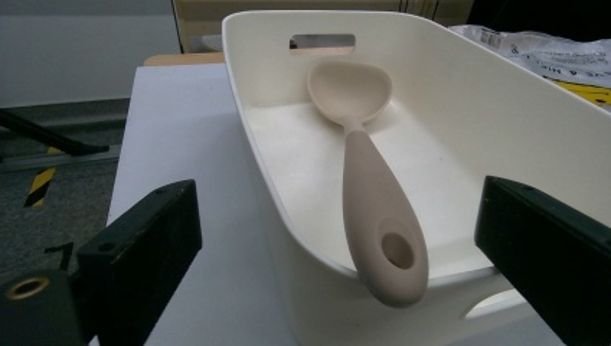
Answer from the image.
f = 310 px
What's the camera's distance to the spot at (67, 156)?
112.8 cm.

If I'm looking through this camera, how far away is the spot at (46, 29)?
Its depth is about 108.7 cm.

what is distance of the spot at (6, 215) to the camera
It's roughly 95.1 cm from the lens.

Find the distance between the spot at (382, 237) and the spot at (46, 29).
Best guess: 146.1 cm.

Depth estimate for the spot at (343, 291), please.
Around 9.6 cm.

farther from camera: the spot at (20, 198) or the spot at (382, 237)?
The spot at (20, 198) sits farther back.

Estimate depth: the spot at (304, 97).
I'd estimate 33.7 cm.

